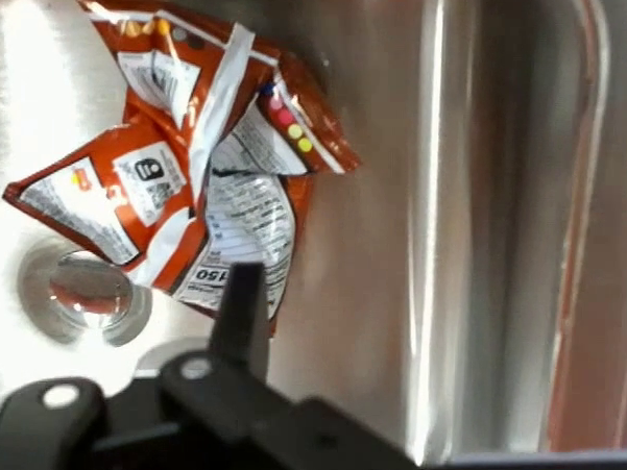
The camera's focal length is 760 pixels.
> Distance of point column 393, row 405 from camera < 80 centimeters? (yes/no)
yes
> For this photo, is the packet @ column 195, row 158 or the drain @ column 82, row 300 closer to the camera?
the packet
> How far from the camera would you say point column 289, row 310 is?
37.2 centimeters
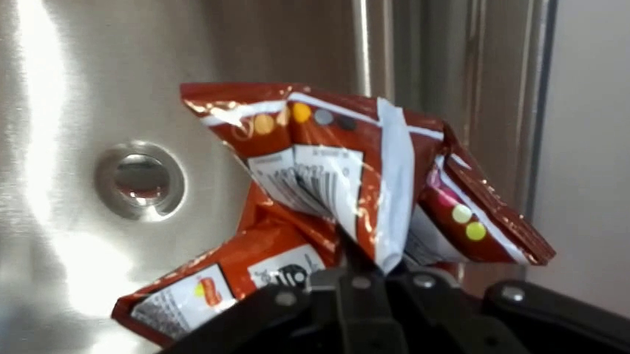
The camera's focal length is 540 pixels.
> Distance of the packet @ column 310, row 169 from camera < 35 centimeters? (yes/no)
yes
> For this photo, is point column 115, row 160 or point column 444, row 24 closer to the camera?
point column 444, row 24
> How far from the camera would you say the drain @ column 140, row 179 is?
40.0 centimeters
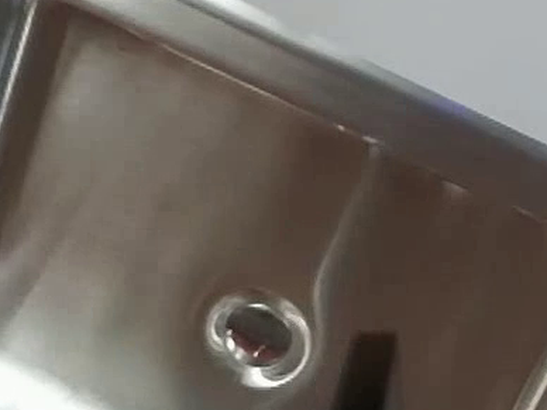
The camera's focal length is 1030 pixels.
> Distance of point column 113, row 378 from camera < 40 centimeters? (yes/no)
no
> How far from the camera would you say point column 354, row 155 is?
60.3 centimeters
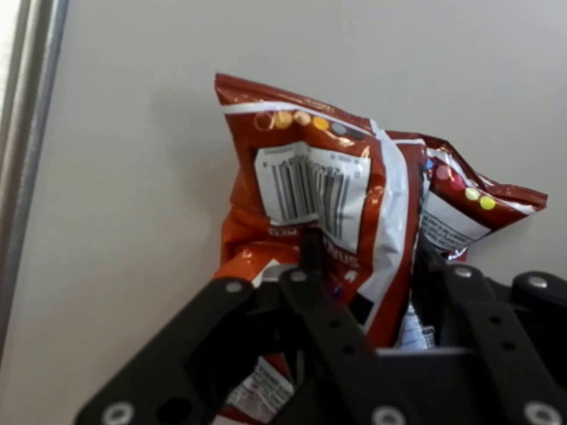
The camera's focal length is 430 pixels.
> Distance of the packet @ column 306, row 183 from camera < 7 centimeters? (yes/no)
no
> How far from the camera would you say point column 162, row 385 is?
8.5 centimeters
